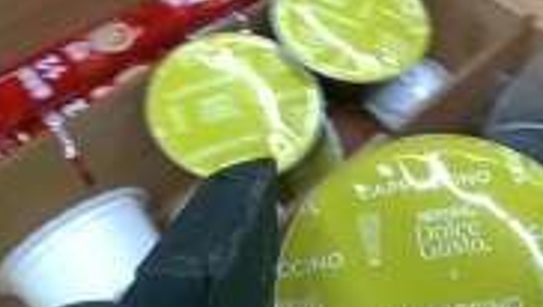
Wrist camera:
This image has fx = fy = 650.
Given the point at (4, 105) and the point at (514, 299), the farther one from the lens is the point at (4, 105).
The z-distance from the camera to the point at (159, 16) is twenty-five centimetres.
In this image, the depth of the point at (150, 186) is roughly twenty-four centimetres.
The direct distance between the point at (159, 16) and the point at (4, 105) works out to six centimetres.
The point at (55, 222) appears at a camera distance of twenty centimetres.
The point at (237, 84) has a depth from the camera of twenty-one centimetres.
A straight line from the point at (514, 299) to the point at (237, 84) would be fourteen centimetres long.
